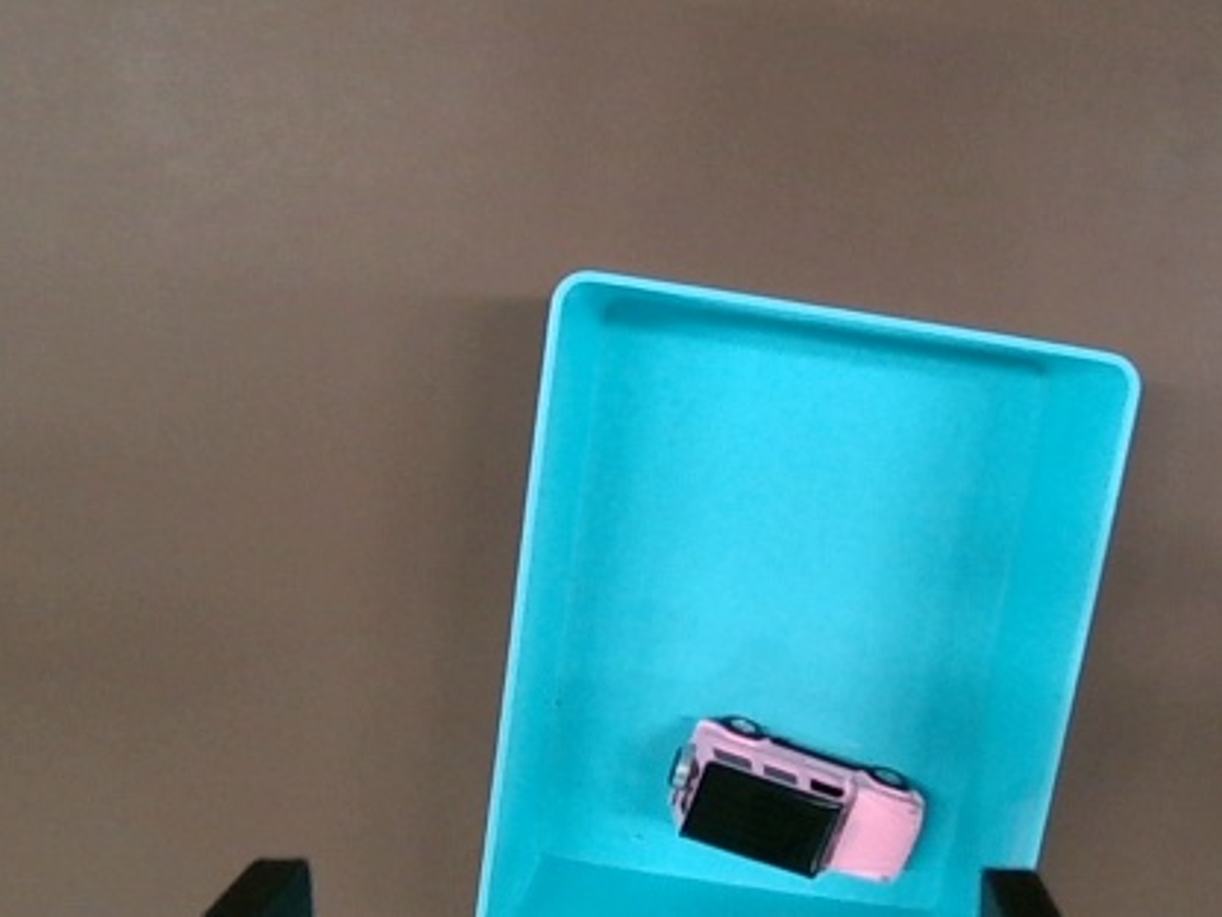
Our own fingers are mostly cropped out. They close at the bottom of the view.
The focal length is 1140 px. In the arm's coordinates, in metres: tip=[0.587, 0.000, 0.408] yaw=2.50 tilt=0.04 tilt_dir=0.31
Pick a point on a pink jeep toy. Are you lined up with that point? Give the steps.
Pink jeep toy: at (776, 803)
Where the gripper would land: (717, 479)
Error right in the image ≈ 0.027 m
Error up in the image ≈ -0.150 m
Image right, in the arm's axes = (cos(yaw), sin(yaw)) = (cos(2.50), sin(2.50)) = (-0.801, 0.598)
Image up, in the arm's axes = (-sin(yaw), cos(yaw)) = (-0.598, -0.801)
Move = error right × image right + error up × image up = 0.027 × (-0.801, 0.598) + (-0.150) × (-0.598, -0.801) = (0.068, 0.136) m
Target = tip + move = (0.587, 0.000) + (0.068, 0.136) = (0.655, 0.136) m
Length of the move = √(0.068² + 0.136²) = 0.152 m
Lined up (within 0.02 m)? 0.152 ≥ 0.02, so no
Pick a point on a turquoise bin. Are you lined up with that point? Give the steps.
Turquoise bin: at (818, 518)
Where the gripper would land: (717, 479)
Error right in the image ≈ 0.050 m
Error up in the image ≈ -0.020 m
Image right, in the arm's axes = (cos(yaw), sin(yaw)) = (cos(2.50), sin(2.50)) = (-0.801, 0.598)
Image up, in the arm's axes = (-sin(yaw), cos(yaw)) = (-0.598, -0.801)
Move = error right × image right + error up × image up = 0.050 × (-0.801, 0.598) + (-0.020) × (-0.598, -0.801) = (-0.028, 0.046) m
Target = tip + move = (0.587, 0.000) + (-0.028, 0.046) = (0.559, 0.046) m
Length of the move = √((-0.028)² + 0.046²) = 0.054 m
Lined up (within 0.02 m)? 0.054 ≥ 0.02, so no
